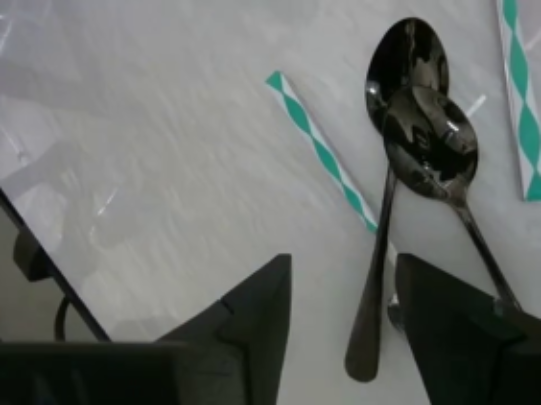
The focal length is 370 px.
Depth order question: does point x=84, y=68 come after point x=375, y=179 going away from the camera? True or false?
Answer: true
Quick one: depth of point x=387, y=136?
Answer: around 17.0cm
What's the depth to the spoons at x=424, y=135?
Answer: around 15.9cm
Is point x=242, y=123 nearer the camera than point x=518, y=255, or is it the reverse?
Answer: point x=518, y=255
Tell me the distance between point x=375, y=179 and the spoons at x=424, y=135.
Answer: around 3.4cm
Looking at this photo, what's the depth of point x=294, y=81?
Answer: around 20.2cm
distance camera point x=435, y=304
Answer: around 7.6cm
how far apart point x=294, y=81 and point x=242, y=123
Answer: around 3.9cm
